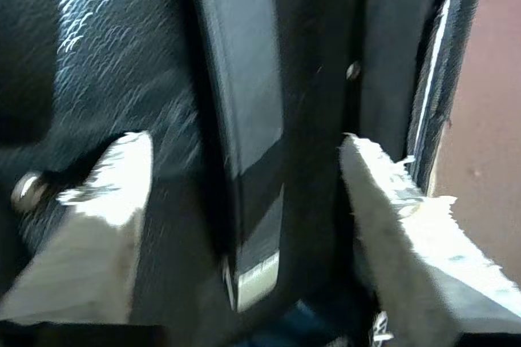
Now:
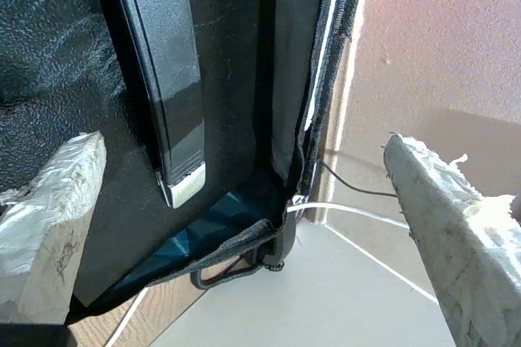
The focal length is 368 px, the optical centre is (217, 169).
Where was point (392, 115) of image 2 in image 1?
[488, 233]
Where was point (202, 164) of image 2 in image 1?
[276, 253]
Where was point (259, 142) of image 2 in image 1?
[338, 243]
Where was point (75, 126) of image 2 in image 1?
hidden
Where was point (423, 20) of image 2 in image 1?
[516, 127]
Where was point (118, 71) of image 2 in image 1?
[195, 134]
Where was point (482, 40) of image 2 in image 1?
out of view
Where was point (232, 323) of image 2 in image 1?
out of view
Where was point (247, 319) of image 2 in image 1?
out of view
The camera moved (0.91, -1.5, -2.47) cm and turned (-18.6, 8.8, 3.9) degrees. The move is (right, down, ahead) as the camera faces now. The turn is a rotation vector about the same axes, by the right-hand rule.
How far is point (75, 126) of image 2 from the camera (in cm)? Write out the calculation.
Match in image 1: hidden, so can't triangulate
Depth ≈ 14.7 cm
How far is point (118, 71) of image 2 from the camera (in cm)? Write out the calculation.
Match in image 1: (195, 134)
Lens distortion: small
Without the rotation = (195, 134) rotated by (18.6, -8.8, -3.9) degrees = (125, 6)
Disparity in y = 6 − 71 = -65 px
Pixels from centre = 6 − 169 = -163 px
Depth = (focal length × move down − pixels from centre × move ahead) ÷ disparity = (368 × (-1.5) − (-163) × (-2.47)) ÷ (-65) = (-552 − 402.61) ÷ (-65) = -954.61 ÷ (-65) = 14.7 cm
